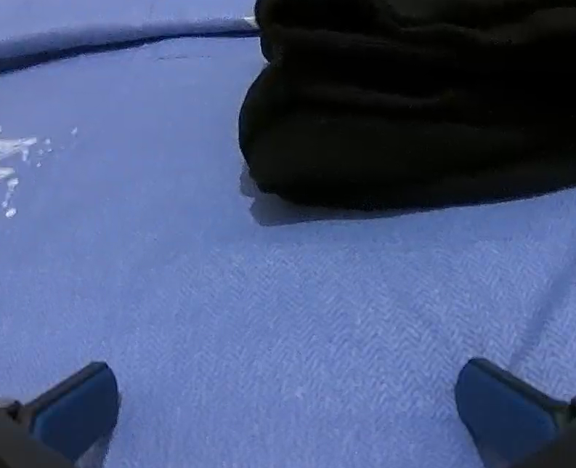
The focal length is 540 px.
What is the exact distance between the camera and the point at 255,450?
129 mm

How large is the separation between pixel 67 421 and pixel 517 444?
9.7 centimetres

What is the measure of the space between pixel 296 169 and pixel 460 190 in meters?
0.062

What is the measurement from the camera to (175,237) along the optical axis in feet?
0.670

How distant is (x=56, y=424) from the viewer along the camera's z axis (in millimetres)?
101

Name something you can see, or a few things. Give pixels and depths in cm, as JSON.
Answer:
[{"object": "black pants", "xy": [484, 69], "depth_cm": 17.5}, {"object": "blue bedsheet", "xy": [280, 293], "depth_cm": 17.4}]

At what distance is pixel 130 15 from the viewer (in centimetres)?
41.1

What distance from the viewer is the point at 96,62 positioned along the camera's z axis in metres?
0.389

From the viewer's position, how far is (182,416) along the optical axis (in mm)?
140

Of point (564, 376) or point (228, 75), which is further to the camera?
point (228, 75)

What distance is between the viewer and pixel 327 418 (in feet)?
0.441

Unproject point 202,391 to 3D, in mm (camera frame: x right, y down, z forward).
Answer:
(-24, 44, 146)

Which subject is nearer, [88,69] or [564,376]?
[564,376]

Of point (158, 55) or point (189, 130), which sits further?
point (158, 55)

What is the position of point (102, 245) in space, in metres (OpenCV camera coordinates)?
(-0.073, 0.005, 0.204)

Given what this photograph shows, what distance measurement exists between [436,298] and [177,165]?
0.140 metres

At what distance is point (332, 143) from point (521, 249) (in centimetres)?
7.6

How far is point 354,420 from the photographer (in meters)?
0.133
